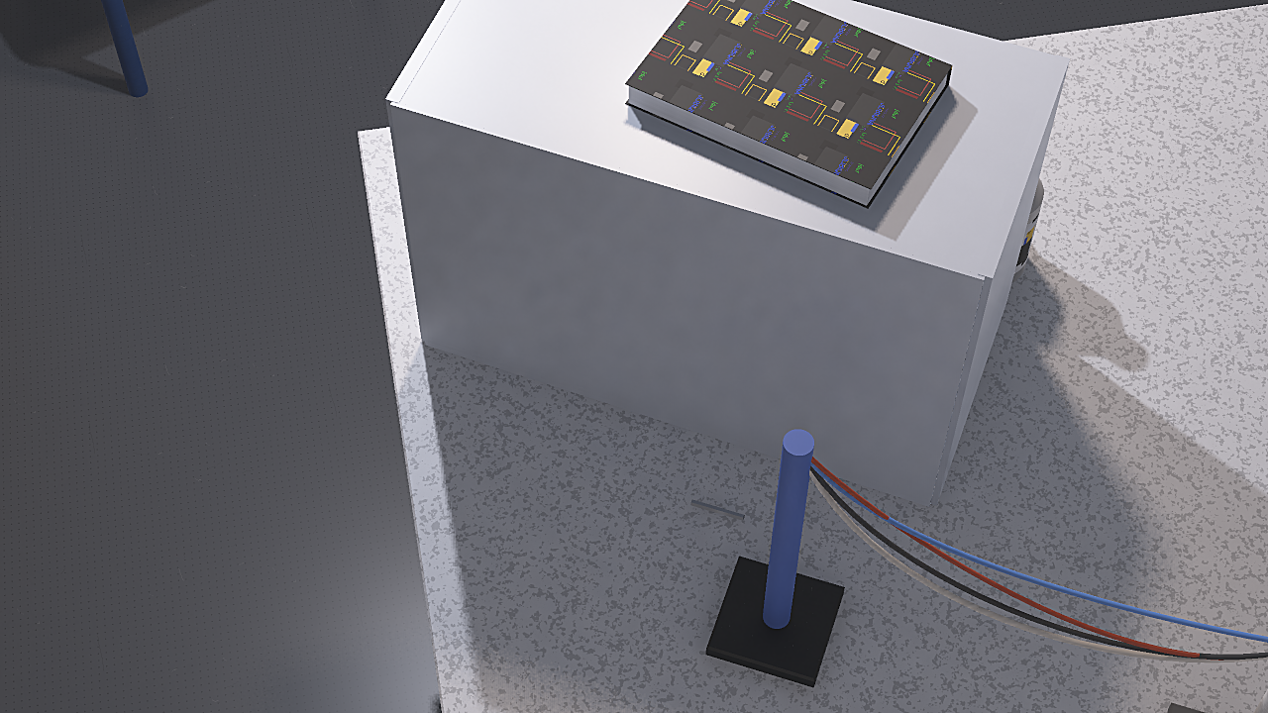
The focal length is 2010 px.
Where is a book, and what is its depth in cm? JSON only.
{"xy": [792, 90], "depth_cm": 154.4}
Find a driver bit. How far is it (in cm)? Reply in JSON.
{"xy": [717, 510], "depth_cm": 173.1}
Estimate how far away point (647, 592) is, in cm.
169.1
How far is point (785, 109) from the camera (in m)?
1.533
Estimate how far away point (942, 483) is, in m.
1.715
